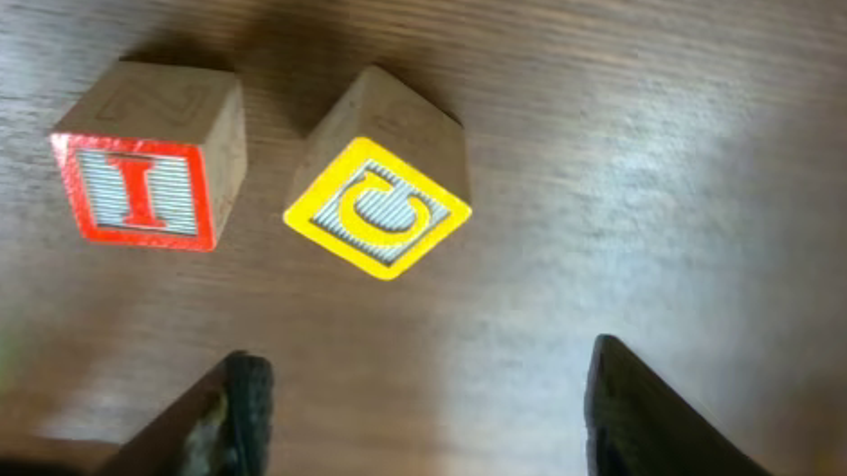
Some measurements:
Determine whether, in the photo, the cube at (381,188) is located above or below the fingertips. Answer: Above
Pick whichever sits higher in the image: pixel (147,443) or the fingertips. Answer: The fingertips
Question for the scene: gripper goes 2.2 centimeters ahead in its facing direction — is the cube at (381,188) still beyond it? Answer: Yep
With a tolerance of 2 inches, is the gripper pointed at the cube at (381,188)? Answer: Yep
